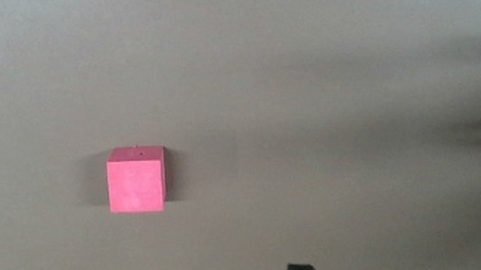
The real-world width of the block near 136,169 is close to 6.2 centimetres.
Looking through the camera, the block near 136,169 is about 58.2 centimetres away.
